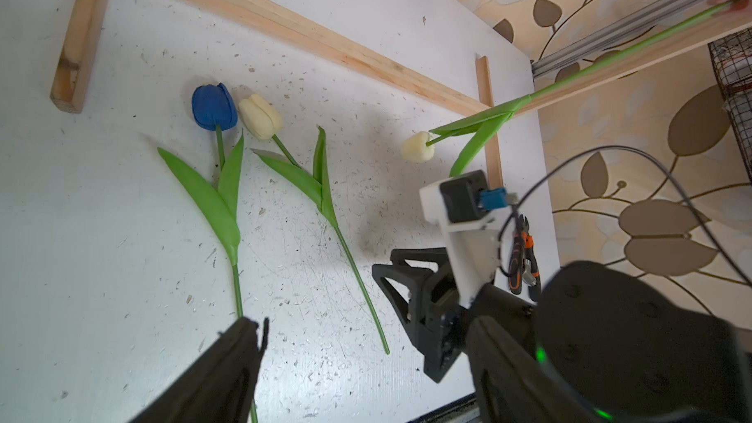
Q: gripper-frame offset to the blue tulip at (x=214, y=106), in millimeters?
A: 145 mm left, 24 mm up, 200 mm forward
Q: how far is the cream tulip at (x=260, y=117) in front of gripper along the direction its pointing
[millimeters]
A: 223 mm
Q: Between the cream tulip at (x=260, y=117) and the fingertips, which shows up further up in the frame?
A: the cream tulip at (x=260, y=117)
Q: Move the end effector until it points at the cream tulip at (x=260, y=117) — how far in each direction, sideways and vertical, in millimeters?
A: 111 mm left, 8 mm up
